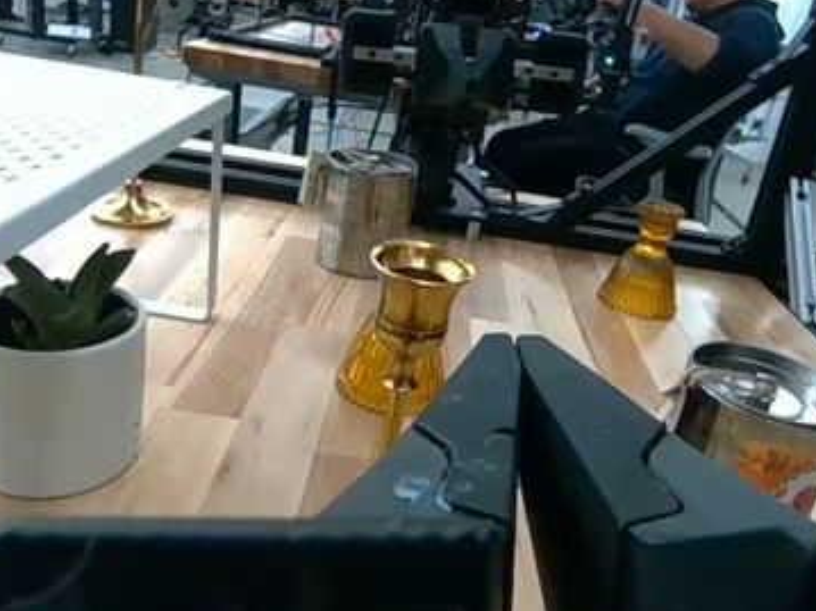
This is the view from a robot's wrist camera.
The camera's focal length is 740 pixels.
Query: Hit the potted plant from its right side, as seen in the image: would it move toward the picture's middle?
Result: no
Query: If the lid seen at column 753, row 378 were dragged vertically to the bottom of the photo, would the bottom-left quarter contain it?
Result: no
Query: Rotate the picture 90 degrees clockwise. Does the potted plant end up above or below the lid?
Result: above
